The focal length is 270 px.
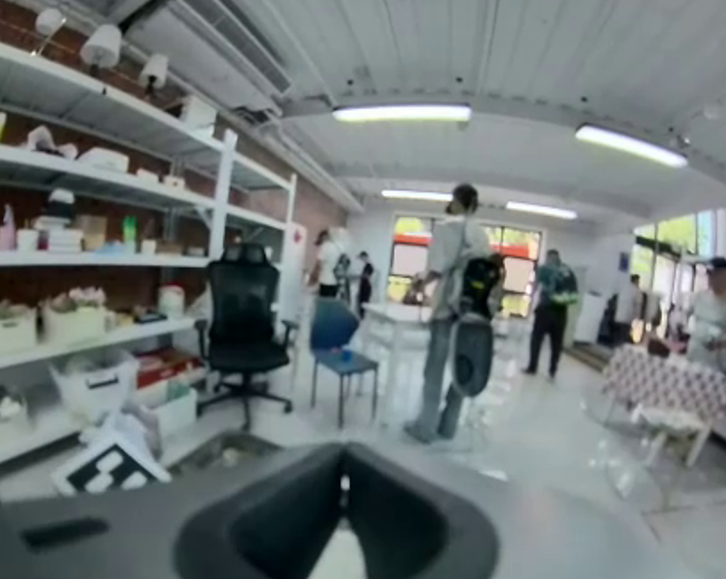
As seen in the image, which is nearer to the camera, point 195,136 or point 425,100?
point 195,136

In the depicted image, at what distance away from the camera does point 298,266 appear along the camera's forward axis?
3.160 metres

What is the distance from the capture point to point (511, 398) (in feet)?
7.757

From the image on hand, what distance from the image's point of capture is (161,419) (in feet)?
3.689

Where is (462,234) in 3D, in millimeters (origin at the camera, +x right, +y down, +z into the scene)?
(566, -317, 1475)

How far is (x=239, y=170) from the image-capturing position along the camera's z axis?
6.762 ft

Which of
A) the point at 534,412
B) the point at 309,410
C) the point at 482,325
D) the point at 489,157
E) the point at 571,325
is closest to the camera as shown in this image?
the point at 482,325

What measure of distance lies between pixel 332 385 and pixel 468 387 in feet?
3.966

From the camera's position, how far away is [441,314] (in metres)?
1.509

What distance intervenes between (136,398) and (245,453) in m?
1.404

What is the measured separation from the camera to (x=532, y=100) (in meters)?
2.051

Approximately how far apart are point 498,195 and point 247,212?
430.4 centimetres

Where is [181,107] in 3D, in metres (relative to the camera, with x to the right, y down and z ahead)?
(-1.191, -1.254, 1.397)

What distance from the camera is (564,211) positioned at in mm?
3976

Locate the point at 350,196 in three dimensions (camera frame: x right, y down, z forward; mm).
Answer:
(-230, -1805, 5079)

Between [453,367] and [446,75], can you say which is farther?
[446,75]

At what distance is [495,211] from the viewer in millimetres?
5442

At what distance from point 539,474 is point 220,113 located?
391.5 centimetres

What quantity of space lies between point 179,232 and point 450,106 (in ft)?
8.252

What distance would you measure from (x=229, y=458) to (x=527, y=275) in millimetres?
6428

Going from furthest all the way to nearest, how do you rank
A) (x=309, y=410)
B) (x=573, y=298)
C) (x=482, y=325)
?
(x=573, y=298) → (x=309, y=410) → (x=482, y=325)

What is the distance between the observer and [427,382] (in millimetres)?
1549

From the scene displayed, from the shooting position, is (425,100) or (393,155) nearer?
(425,100)
